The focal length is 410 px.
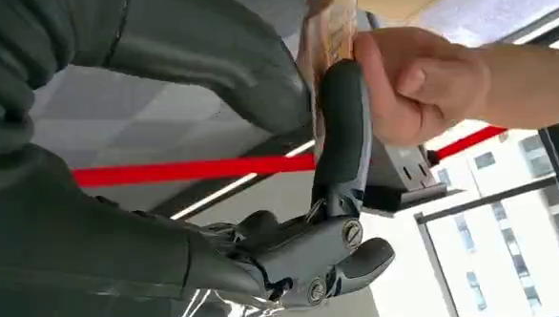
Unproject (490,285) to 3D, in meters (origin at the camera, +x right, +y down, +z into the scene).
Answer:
(1.738, 1.050, 3.258)

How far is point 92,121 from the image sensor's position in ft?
7.90

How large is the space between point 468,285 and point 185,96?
9.018ft

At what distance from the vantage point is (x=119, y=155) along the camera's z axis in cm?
303.4

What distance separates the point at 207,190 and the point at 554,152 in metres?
3.14

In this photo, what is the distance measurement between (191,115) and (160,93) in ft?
1.36

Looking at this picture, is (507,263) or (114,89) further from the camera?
(507,263)

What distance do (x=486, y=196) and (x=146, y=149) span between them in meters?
2.68

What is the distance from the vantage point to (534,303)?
3033 millimetres

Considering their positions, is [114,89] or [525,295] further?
[525,295]

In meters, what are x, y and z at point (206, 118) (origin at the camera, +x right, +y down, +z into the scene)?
(-0.478, -0.267, 2.811)

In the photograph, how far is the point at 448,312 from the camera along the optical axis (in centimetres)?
345.7

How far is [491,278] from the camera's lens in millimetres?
3255

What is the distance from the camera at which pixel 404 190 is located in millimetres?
1208

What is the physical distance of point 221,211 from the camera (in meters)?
4.21

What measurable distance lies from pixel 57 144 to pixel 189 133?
79.8cm

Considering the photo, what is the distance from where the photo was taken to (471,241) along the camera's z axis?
11.025 ft

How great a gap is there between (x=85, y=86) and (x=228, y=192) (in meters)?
2.25

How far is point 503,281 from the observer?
3.19m

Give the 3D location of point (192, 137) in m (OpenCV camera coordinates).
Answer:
(-0.632, -0.154, 3.115)
